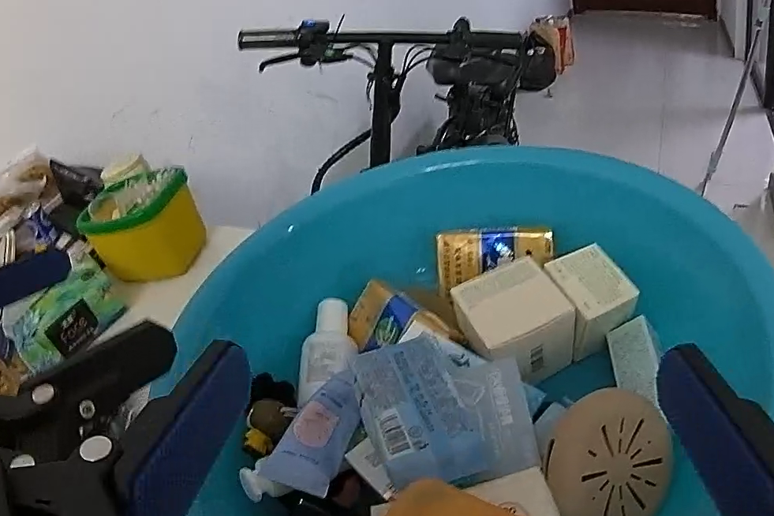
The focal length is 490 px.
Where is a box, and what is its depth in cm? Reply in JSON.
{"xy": [511, 310], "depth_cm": 28.2}
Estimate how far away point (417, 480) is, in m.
0.167
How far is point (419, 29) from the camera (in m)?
1.619
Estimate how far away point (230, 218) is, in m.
0.980
